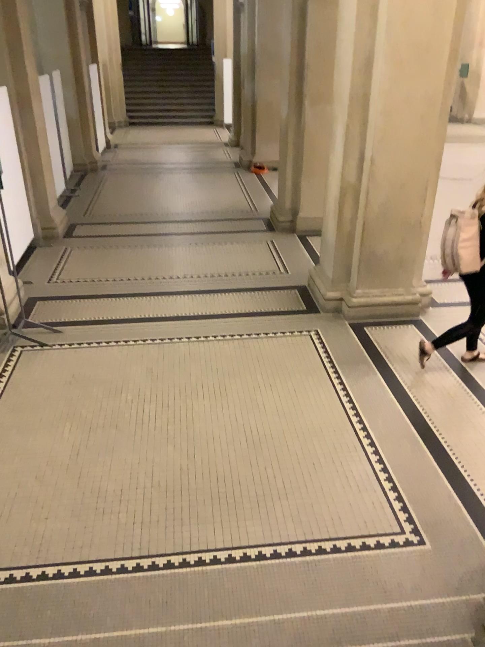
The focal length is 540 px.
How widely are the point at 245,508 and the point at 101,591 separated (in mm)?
880

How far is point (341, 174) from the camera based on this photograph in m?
4.78

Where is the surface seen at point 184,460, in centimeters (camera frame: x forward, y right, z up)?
(345, -37, -92)

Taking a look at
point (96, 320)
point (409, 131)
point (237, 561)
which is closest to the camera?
point (237, 561)

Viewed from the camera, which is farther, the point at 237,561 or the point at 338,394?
the point at 338,394

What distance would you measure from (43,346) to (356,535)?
9.99 feet

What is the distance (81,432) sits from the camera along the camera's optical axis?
12.1 ft

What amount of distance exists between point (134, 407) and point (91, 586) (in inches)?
57.9

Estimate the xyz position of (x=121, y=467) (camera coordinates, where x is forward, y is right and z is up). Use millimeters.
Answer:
(3381, -757, -951)

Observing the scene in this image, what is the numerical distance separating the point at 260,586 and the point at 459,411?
196 centimetres

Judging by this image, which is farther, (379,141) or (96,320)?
(96,320)

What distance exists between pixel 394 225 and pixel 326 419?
2.08m

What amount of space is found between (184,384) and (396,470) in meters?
1.71

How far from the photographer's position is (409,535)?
2.91 metres

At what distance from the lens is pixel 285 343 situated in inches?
187

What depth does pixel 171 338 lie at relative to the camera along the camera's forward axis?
477 centimetres

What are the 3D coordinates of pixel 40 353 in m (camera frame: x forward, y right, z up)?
(4.55, -1.71, -0.32)

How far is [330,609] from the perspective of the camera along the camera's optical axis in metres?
2.51

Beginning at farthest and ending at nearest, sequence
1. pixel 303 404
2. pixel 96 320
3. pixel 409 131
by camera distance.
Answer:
pixel 96 320, pixel 409 131, pixel 303 404

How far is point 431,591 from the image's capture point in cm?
260

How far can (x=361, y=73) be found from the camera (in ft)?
14.5

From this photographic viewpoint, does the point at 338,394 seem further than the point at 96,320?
No

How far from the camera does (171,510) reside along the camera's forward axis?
3062 millimetres
